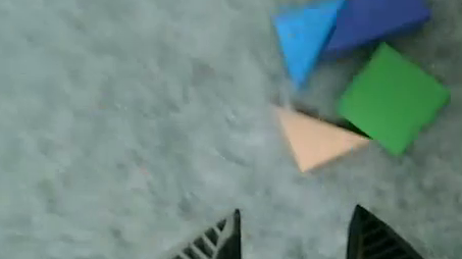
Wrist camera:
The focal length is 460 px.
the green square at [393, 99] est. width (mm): 35
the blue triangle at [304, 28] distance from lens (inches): 7.8
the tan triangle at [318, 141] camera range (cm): 20.1
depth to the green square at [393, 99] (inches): 7.5
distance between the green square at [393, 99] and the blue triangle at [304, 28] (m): 0.048
